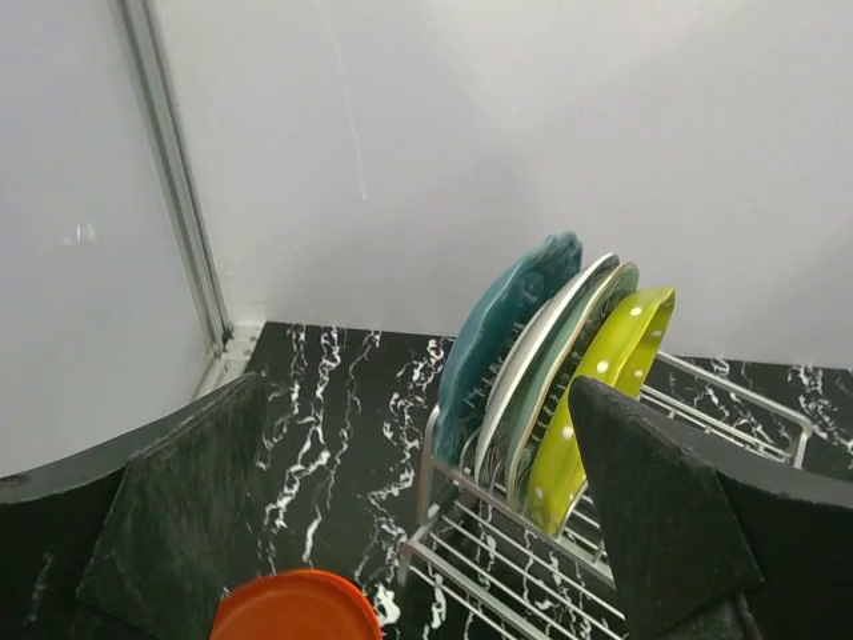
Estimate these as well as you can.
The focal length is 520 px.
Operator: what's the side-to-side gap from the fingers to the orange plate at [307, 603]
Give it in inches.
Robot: Left by 4.4 inches
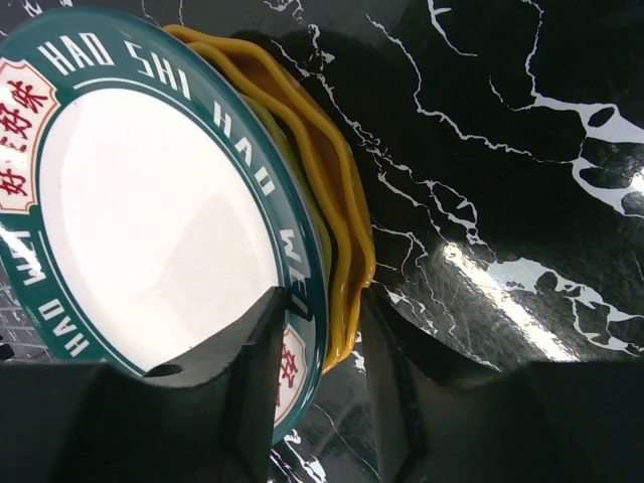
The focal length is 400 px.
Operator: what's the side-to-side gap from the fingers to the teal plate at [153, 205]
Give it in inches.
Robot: Left by 2.9 inches
